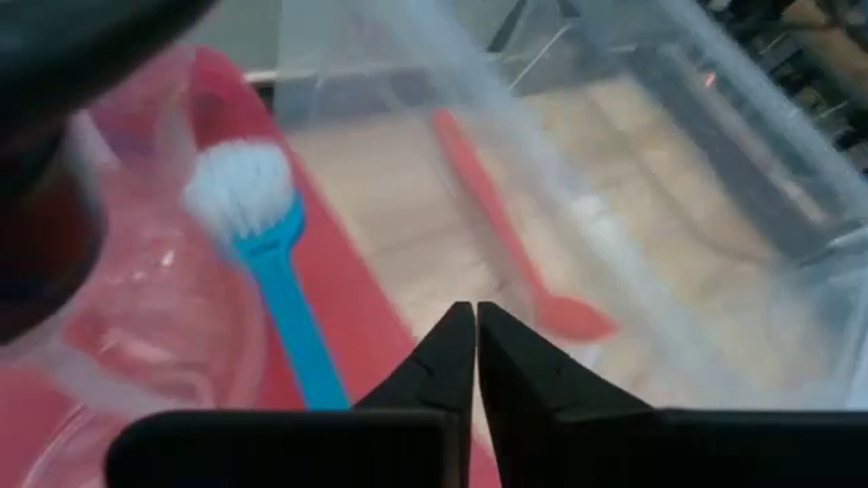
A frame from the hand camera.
Prompt: In 3D, how far are the fingertips from the blue brush located at [271, 283]? (in m)
Response: 0.093 m

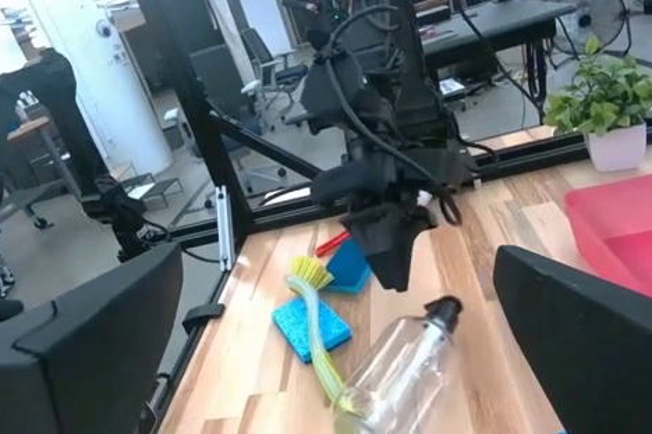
Prompt: In 3D, how far are the fingertips from the bottle located at [400, 359]? (in m)
Response: 0.324 m

